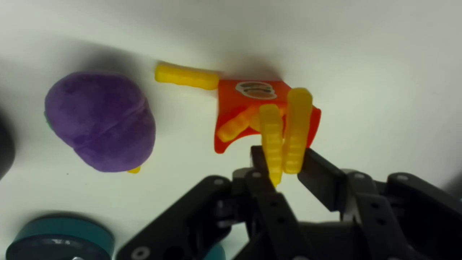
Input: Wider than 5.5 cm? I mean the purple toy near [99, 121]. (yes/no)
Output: Yes.
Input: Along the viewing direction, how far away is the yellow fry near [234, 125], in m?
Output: 0.199 m.
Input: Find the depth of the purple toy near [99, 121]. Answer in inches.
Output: 7.1 in.
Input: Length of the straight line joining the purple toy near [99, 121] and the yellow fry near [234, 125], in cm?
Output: 9.4 cm.
